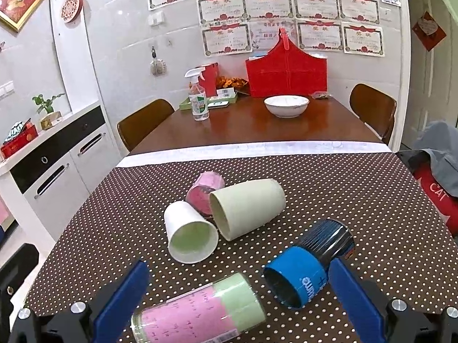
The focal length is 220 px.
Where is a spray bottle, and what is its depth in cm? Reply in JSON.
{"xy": [198, 97], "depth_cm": 81.1}
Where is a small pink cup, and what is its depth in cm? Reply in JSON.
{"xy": [205, 191], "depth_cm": 36.5}
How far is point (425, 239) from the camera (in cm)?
28.0
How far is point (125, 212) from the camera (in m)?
0.442
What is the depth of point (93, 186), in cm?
129.8
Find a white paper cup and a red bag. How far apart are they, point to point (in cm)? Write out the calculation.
White paper cup: at (190, 234), depth ≈ 32.8 cm
Red bag: at (287, 72), depth ≈ 97.2 cm
Offset across the image ≈ 75.3 cm
Depth offset = 97.2 - 32.8 = 64.4 cm
Total distance = √(offset across the image² + depth offset²) = √(75.3² + 64.4²) = 99.1 cm
